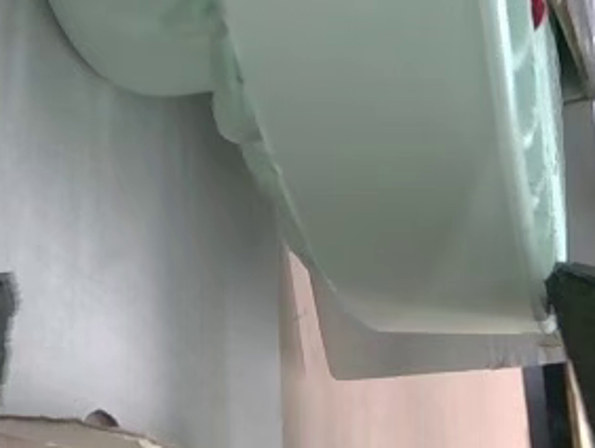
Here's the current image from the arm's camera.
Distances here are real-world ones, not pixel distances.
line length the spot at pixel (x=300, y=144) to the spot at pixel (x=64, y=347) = 6.0 cm.
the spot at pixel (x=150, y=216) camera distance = 15.5 cm.
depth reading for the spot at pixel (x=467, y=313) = 10.3 cm.
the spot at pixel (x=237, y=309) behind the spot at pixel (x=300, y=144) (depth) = 10.3 cm.
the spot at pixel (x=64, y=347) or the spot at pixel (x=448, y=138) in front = The spot at pixel (x=448, y=138).
